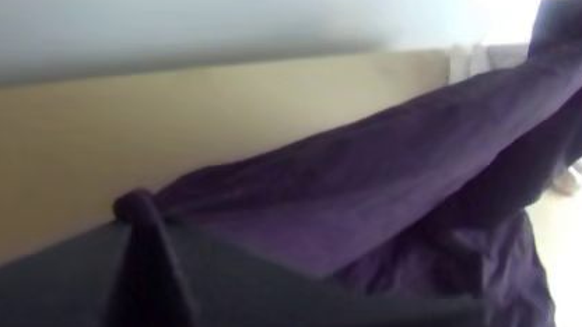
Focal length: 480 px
How far off is the t-shirt at pixel column 346, row 193 from whoever took this picture? Roughly is fine.
225 mm
Estimate depth: the spot at column 286, row 73. Roughly is fine.
612 mm
I need the actual distance from the spot at column 195, row 151 to the t-shirt at pixel column 346, row 193, not the on-screen one. Roughly is fine.
280 mm
